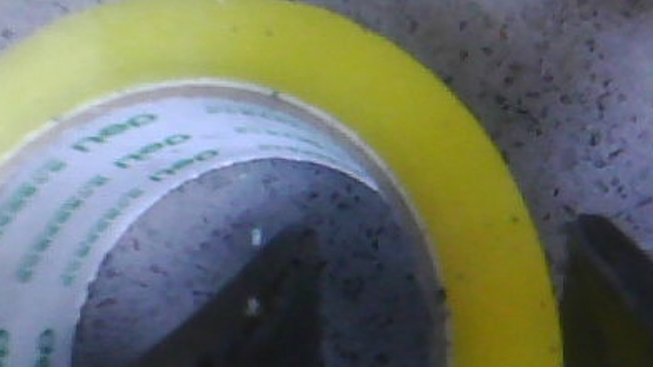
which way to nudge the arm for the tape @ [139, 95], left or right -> The tape @ [139, 95] lies to the gripper's left.
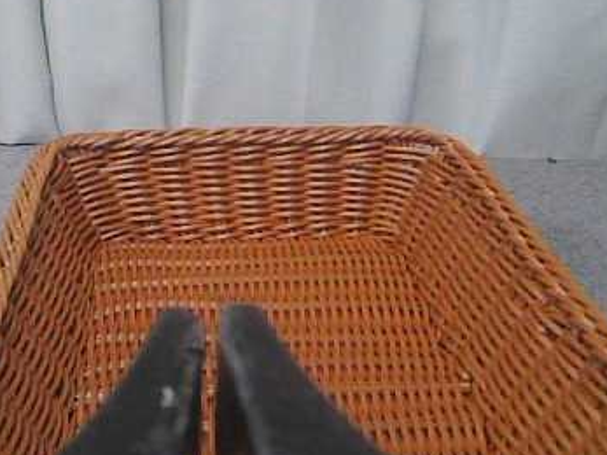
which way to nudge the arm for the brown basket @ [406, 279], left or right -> The brown basket @ [406, 279] lies to the gripper's right.
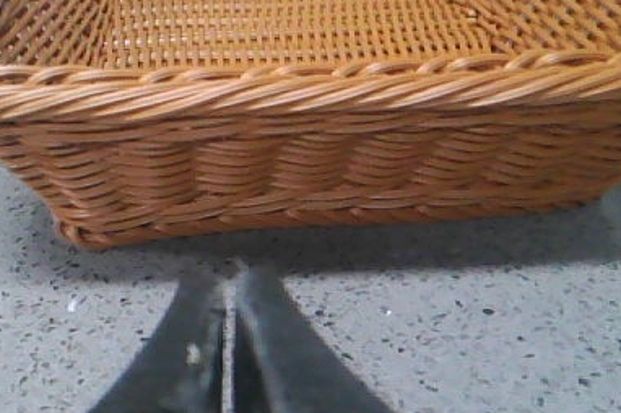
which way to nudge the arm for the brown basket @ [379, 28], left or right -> The brown basket @ [379, 28] lies to the gripper's right.
